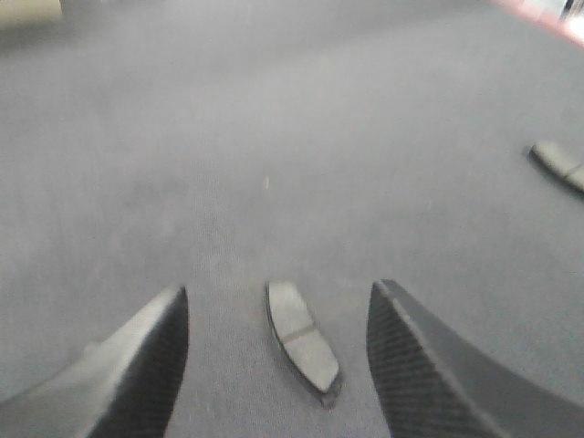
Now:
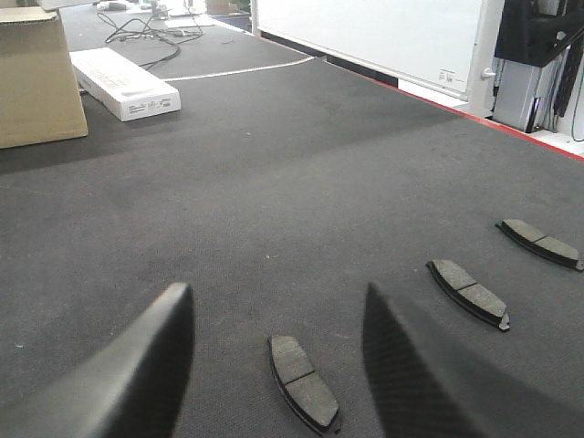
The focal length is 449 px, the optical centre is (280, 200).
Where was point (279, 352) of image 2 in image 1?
[277, 302]
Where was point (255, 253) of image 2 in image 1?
[254, 177]
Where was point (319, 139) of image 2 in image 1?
[330, 27]
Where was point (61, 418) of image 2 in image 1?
on the gripper
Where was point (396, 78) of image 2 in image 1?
out of view
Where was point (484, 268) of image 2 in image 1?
[507, 204]
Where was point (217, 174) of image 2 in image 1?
[211, 72]
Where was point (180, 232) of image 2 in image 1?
[169, 147]
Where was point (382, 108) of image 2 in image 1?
out of view
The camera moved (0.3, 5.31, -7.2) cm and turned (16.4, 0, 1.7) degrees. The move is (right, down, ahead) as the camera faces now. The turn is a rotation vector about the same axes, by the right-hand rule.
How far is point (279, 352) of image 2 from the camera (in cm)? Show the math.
Same point in image 1: (277, 302)
Lens distortion: small
With the camera's turn undone = (277, 302) rotated by (-16.4, 0, -1.7) degrees = (282, 451)
Shift in y = 451 - 352 = 99 px
Pixels from centre = 451 - 200 = 251 px
Depth = (focal length * move down - pixels from centre * move ahead) / shift = (449 * 5.31 - 251 * (-7.2)) / 99 = (2384.19 - (-1807.2)) / 99 = 4191.39 / 99 = 42.3 cm
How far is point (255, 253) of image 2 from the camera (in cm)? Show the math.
Same point in image 1: (254, 177)
Lens distortion: small
With the camera's turn undone = (254, 177) rotated by (-16.4, 0, -1.7) degrees = (255, 308)
Shift in y = 308 - 253 = 55 px
Pixels from centre = 308 - 200 = 108 px
Depth = (focal length * move down - pixels from centre * move ahead) / shift = (449 * 5.31 - 108 * (-7.2)) / 55 = (2384.19 - (-777.6)) / 55 = 3161.79 / 55 = 57.5 cm
